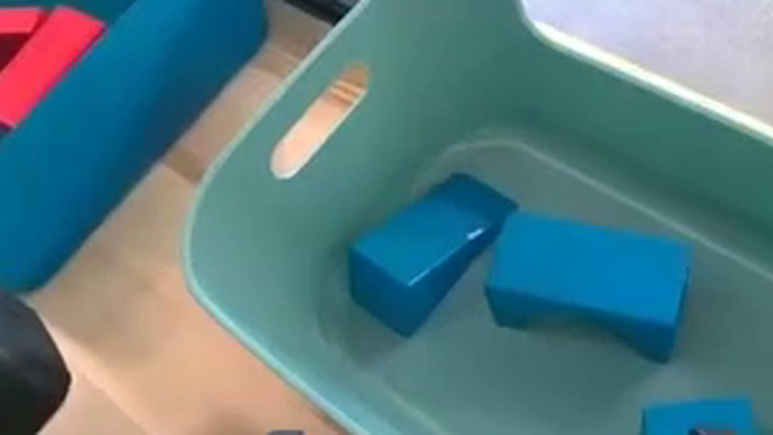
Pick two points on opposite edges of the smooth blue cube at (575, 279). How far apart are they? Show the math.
Physical size: about 6.0 cm
Edges: (494, 261), (681, 303)
Apparent size = sqrt((681 - 494)^2 + (303 - 261)^2) = 192 px
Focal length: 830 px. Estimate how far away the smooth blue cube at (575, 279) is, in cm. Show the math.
Depth = focal length * physical size / apparent size = 830 * 6.0 / 192 = 25.9 cm
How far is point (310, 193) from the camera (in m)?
0.286
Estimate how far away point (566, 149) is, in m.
0.309
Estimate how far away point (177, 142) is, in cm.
37.1
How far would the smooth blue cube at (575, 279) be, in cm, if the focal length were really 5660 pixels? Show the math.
Depth = focal length * physical size / apparent size = 5660 * 6.0 / 192 = 176.9 cm
